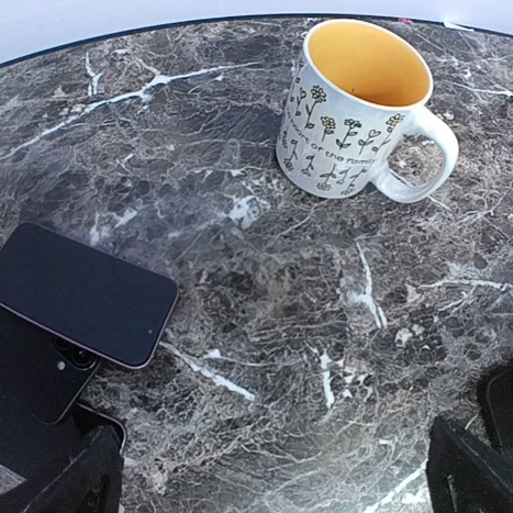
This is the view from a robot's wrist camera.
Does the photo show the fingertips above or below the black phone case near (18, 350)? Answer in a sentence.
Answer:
The fingertips appear below the black phone case near (18, 350) in the photo.
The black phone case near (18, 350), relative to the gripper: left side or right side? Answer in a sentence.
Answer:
Compared with the jaws, the black phone case near (18, 350) is off to the left.
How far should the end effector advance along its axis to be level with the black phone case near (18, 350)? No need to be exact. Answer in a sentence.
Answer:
Looking down the gripper's axis, the fingertips are behind the black phone case near (18, 350) by 11 centimeters.
